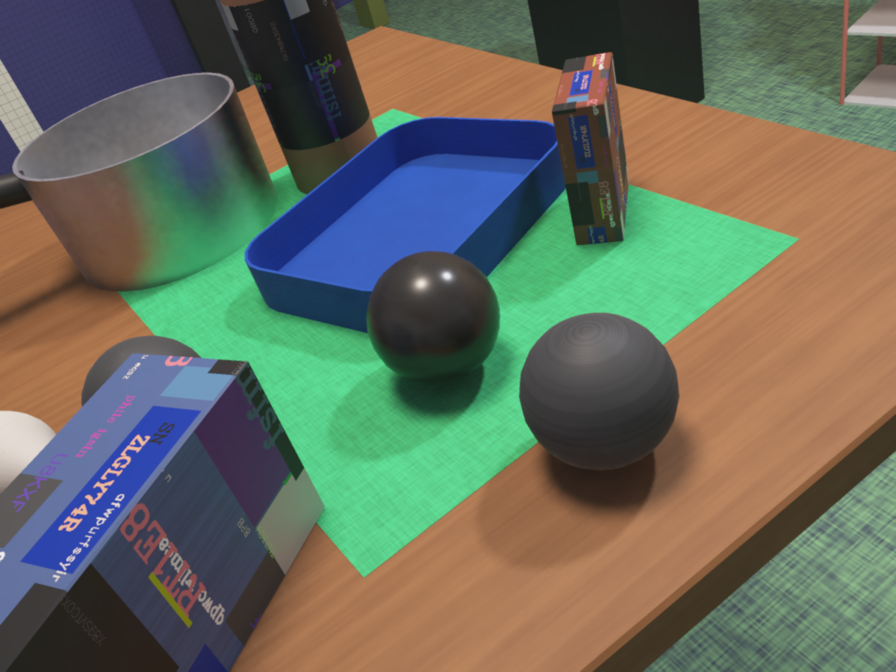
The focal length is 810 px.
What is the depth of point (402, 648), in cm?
31.1
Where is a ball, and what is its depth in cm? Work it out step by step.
Location: (433, 317)
Endpoints: (366, 318), (499, 318)
Apparent size = 499 - 366 = 133 px
Real size ≈ 6.6 cm
Depth = focal length · real size / apparent size = 810 · 6.6 / 133 = 40.2 cm
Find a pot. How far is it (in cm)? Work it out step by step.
Location: (154, 191)
Endpoints: (49, 225), (257, 143)
Apparent size = √((257 - 49)² + (225 - 143)²) = 224 px
Real size ≈ 15.9 cm
Depth = focal length · real size / apparent size = 810 · 15.9 / 224 = 57.5 cm
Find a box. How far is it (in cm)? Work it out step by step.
Location: (592, 148)
Endpoints: (578, 57), (602, 242)
Apparent size = √((602 - 578)² + (242 - 57)²) = 187 px
Real size ≈ 11.1 cm
Depth = focal length · real size / apparent size = 810 · 11.1 / 187 = 48.1 cm
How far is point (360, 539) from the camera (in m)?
0.358
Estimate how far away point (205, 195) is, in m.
0.572
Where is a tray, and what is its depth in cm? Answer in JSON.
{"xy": [407, 212], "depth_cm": 57.8}
